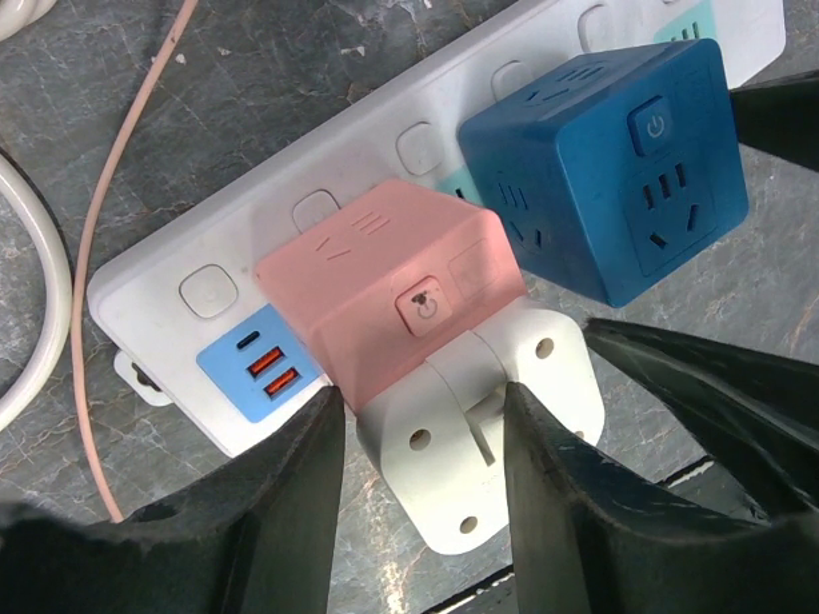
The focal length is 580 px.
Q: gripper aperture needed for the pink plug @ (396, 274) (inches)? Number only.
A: 2.2
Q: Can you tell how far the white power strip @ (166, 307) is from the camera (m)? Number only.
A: 0.173
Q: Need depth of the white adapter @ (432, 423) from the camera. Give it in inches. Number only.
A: 5.5
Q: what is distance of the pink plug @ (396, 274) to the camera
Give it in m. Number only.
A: 0.140
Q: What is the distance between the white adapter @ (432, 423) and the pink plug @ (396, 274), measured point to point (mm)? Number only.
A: 37
